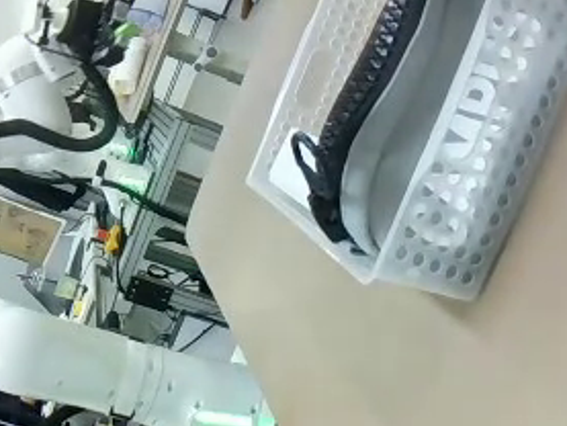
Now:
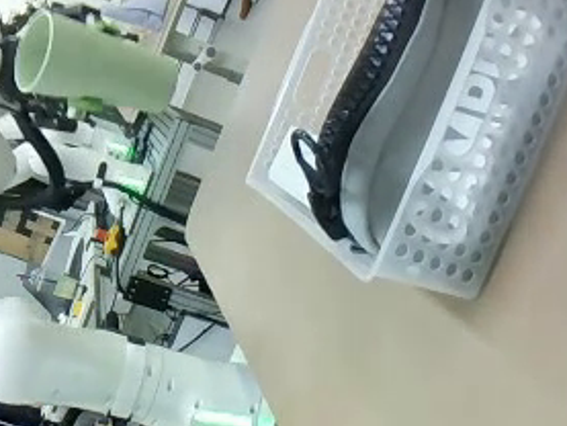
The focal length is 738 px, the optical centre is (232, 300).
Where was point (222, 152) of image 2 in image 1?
[222, 153]
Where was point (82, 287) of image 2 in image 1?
[83, 287]
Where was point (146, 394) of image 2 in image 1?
[147, 393]
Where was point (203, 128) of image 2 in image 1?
[204, 128]
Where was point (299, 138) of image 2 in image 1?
[300, 140]
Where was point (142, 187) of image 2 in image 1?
[142, 187]
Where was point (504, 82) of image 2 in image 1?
[504, 85]
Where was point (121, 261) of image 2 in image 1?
[122, 261]
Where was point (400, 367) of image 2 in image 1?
[400, 369]
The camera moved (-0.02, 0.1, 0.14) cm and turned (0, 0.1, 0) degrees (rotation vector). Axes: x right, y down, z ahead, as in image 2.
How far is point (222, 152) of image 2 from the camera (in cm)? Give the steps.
Match in image 1: (222, 153)
Lens distortion: small
With the camera's turn undone = (222, 153) rotated by (0, -0.1, 0) degrees = (221, 153)
Disparity in x = 221 - 222 = -1 px, too small to triangulate
Depth ≈ 106.1 cm
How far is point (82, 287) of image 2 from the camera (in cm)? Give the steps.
Match in image 1: (83, 287)
Lens distortion: small
With the camera's turn undone = (83, 287) rotated by (0, -0.1, 0) degrees = (82, 287)
Disparity in x = 82 - 82 = 0 px, too small to triangulate
Depth ≈ 256.5 cm
